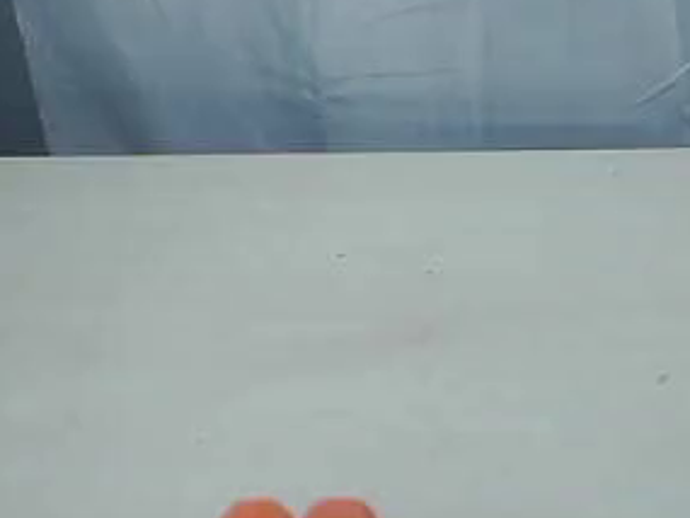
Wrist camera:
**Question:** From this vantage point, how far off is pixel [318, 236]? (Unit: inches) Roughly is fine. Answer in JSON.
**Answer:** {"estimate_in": 24}

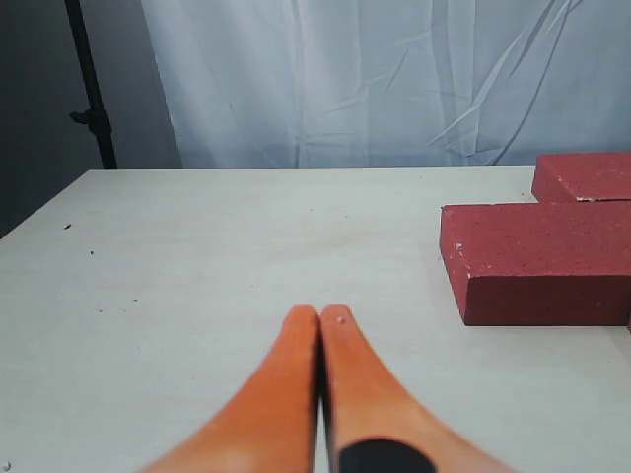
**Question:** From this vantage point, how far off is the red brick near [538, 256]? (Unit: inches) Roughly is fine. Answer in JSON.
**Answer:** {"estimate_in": 16}

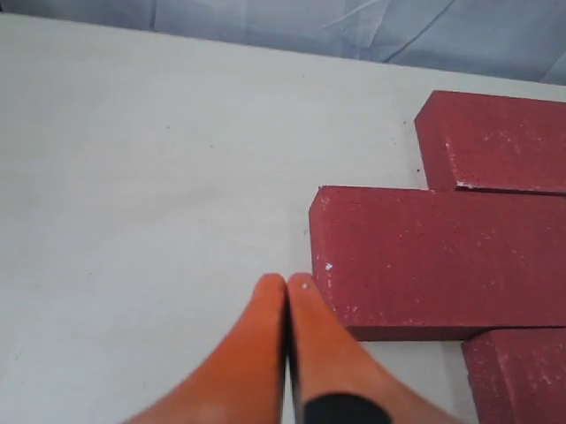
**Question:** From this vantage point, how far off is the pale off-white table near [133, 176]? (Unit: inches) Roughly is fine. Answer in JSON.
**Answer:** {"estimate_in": 16}

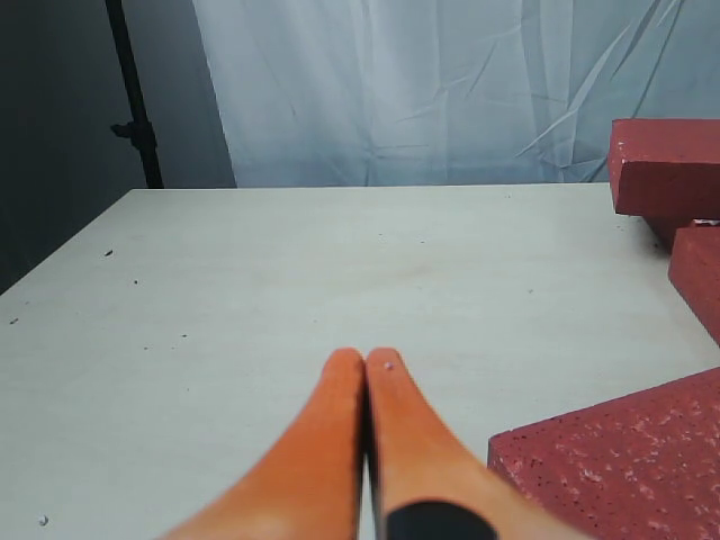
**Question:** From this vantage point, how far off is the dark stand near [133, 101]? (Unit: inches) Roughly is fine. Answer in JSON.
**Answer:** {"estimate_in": 30}

